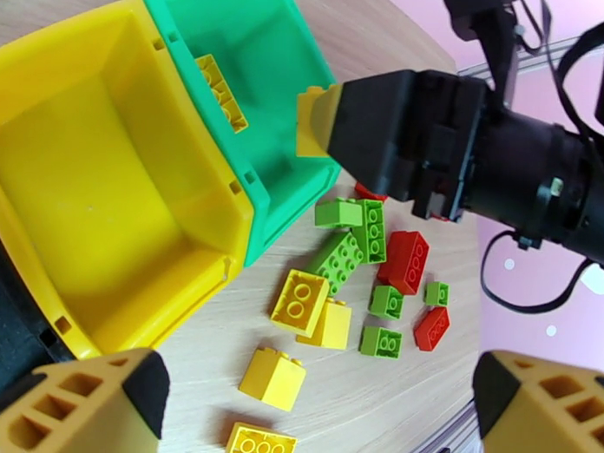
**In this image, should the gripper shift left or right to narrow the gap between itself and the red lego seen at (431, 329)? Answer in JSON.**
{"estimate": "right"}

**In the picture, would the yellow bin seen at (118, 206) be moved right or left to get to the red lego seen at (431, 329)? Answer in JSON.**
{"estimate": "right"}

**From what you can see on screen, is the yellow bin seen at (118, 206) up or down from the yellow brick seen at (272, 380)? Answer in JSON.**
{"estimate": "up"}

